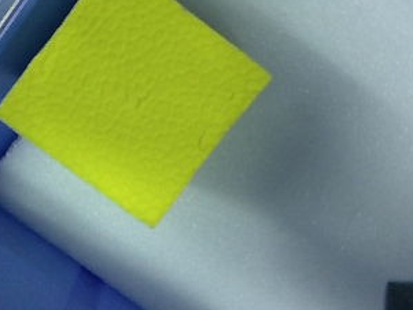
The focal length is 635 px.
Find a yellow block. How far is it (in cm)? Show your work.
Location: (129, 102)
Opposite edges: (74, 173), (192, 15)
Apparent size = √((192 − 74)² + (173 − 15)²) = 197 px
Real size ≈ 6.0 cm
Depth = focal length × real size / apparent size = 635 × 6.0 / 197 = 19.3 cm
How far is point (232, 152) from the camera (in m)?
0.257
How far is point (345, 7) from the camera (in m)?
0.246
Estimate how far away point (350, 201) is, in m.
0.255
